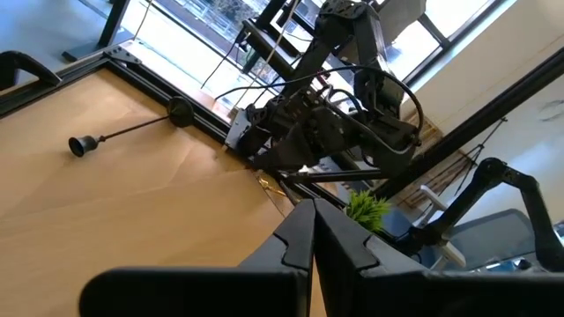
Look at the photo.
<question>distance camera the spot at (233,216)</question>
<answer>0.589 metres</answer>
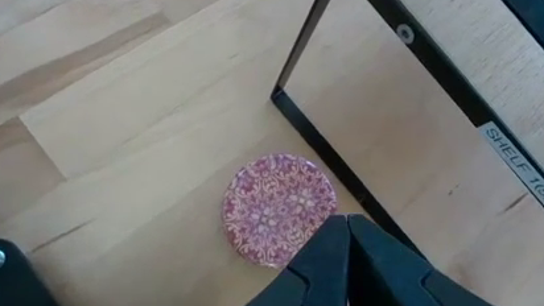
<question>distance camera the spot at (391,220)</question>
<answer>0.279 metres</answer>
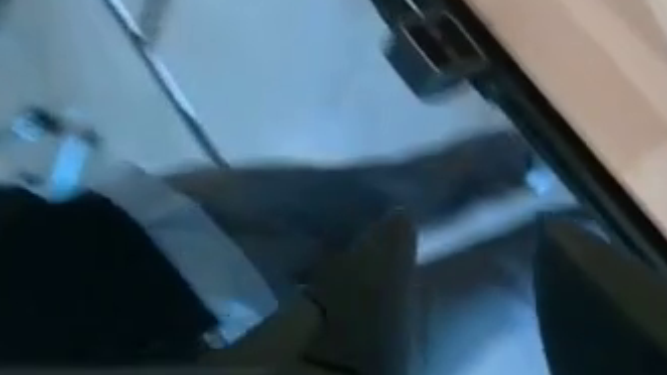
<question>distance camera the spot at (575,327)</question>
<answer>0.084 metres</answer>
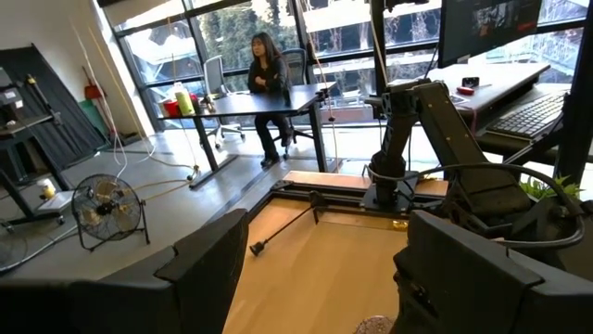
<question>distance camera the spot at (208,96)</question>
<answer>2.928 metres</answer>
